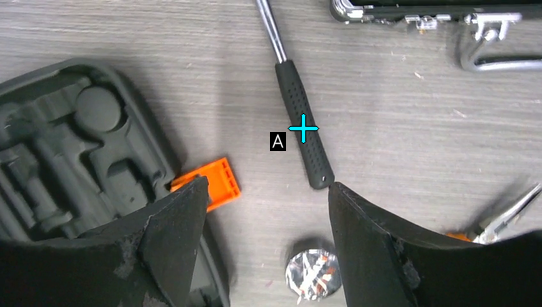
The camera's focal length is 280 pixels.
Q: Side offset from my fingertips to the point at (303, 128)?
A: 27 mm to the right
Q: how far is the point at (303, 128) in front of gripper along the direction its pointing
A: Approximately 72 mm
